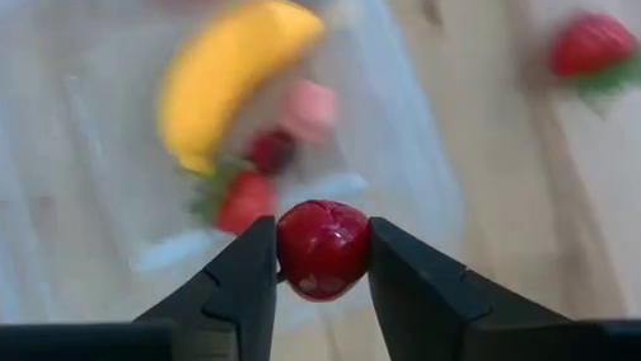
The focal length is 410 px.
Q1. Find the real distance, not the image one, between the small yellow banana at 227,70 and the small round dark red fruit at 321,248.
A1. 10.9cm.

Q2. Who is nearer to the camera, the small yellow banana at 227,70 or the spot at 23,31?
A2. The small yellow banana at 227,70.

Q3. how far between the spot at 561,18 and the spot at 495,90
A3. 4.9cm.

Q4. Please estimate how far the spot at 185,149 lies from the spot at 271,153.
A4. 4.1cm.

